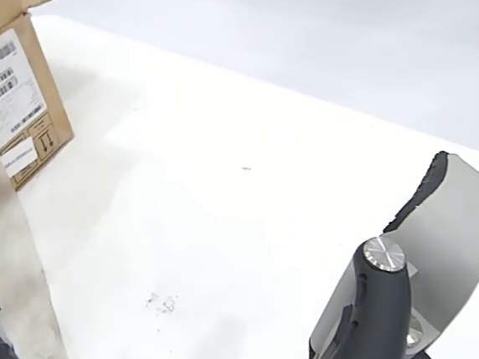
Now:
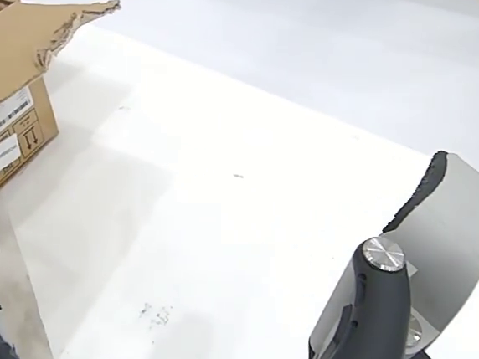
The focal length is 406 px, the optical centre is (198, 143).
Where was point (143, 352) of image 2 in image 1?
[150, 343]
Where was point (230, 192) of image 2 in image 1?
[239, 186]
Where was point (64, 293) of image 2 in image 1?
[76, 287]
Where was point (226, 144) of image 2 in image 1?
[236, 139]
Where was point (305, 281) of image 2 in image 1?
[313, 272]
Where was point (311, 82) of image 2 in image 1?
[340, 79]
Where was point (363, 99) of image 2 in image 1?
[395, 93]
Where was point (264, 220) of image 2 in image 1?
[272, 212]
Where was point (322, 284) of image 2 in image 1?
[332, 274]
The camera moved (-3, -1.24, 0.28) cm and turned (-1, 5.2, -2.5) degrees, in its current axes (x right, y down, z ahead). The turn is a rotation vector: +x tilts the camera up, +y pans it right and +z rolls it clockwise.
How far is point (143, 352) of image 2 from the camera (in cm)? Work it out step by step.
Match in image 1: (150, 343)
Lens distortion: small
Without the rotation = (150, 343) rotated by (1, -5.2, 2.5) degrees = (104, 334)
Disparity in x = 104 - 143 = -39 px
Pixels from centre = 104 - 198 = -94 px
Depth = (focal length * move right - pixels from centre * move ahead) / disparity = (406 * (-3) - (-94) * 0.28) / (-39) = (-1218 - (-26.32)) / (-39) = -1191.68 / (-39) = 30.6 cm
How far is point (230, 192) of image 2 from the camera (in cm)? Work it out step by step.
Match in image 1: (239, 186)
Lens distortion: small
Without the rotation = (239, 186) rotated by (1, -5.2, 2.5) degrees = (200, 180)
Disparity in x = 200 - 230 = -30 px
Pixels from centre = 200 - 198 = 2 px
Depth = (focal length * move right - pixels from centre * move ahead) / disparity = (406 * (-3) - 2 * 0.28) / (-30) = (-1218 - 0.56) / (-30) = -1218.56 / (-30) = 40.6 cm
